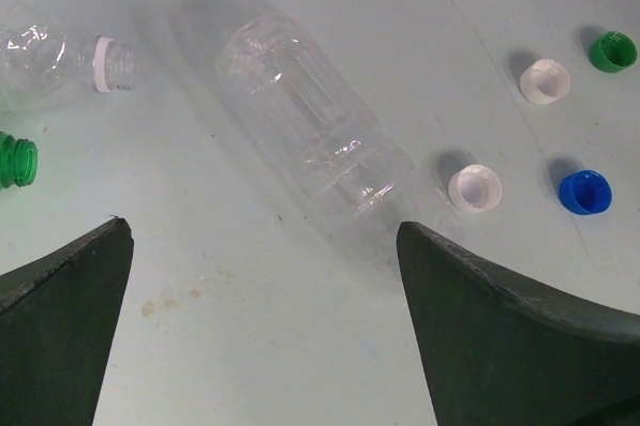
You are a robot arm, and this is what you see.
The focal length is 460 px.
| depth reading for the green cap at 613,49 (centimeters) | 35.1 |
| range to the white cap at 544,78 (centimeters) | 33.5 |
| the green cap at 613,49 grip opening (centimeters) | 3.5 |
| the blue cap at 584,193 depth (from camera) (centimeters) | 31.8 |
